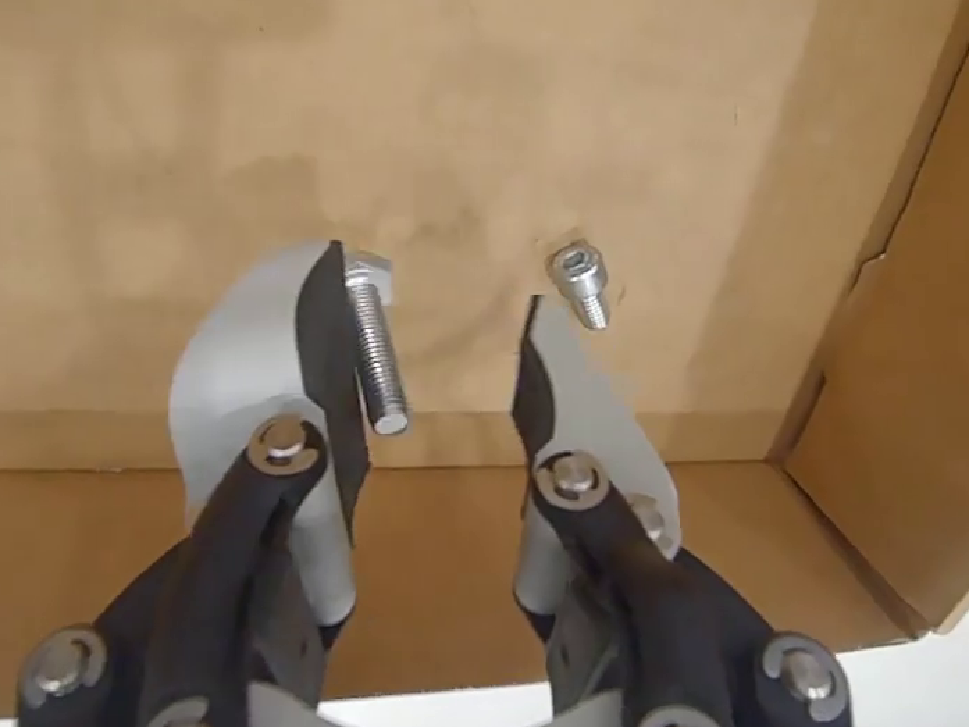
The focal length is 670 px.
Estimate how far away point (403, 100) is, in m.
0.143
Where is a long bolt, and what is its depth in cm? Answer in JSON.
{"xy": [376, 350], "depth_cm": 12.7}
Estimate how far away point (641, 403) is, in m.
0.192
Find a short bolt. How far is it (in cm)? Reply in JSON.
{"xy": [583, 285], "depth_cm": 16.0}
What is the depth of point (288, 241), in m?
0.154
